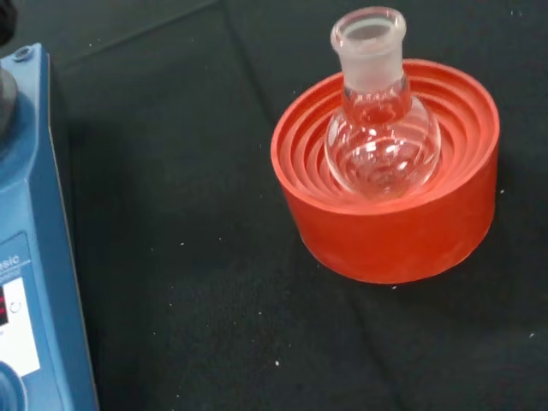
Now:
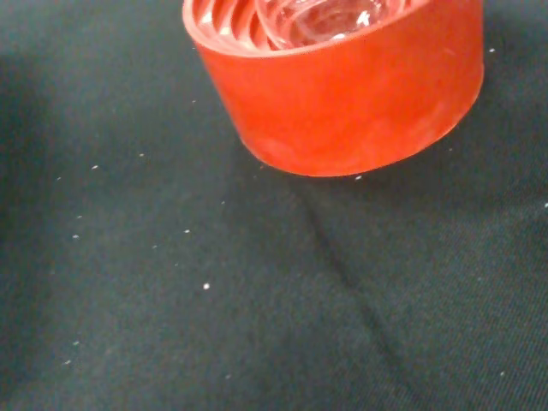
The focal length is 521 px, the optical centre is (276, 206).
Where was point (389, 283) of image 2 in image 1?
[415, 380]
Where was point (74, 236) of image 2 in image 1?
[170, 304]
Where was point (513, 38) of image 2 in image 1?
[520, 183]
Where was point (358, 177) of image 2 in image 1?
[394, 287]
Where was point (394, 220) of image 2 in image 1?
[420, 329]
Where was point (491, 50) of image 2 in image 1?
[502, 191]
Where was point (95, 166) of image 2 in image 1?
[182, 243]
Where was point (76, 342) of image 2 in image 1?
[178, 396]
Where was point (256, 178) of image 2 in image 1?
[314, 275]
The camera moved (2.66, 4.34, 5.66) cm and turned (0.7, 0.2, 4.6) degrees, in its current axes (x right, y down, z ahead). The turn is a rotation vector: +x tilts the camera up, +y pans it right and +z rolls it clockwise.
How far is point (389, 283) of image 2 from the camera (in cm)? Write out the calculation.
Same point in image 1: (415, 380)
Lens distortion: small
Corrected for the turn = (415, 380) rotated by (-0.7, -0.2, -4.6) degrees = (427, 375)
Parallax in y = 375 − 283 = 92 px
Pixels from centre = 375 − 206 = 169 px
Depth = (focal length × move down − pixels from centre × move ahead) / parallax = (521 × 4.34 − 169 × 5.66) / 92 = (2261.14 − 956.54) / 92 = 1304.6 / 92 = 14.2 cm
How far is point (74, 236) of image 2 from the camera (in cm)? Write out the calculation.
Same point in image 1: (170, 304)
Lens distortion: small
Corrected for the turn = (170, 304) rotated by (-0.7, -0.2, -4.6) degrees = (176, 319)
Parallax in x = 176 − 74 = 102 px
Pixels from centre = 176 − 276 = -100 px
Depth = (focal length × move right − pixels from centre × move ahead) / parallax = (521 × 2.66 − (-100) × 5.66) / 102 = (1385.86 − (-566)) / 102 = 1951.86 / 102 = 19.1 cm
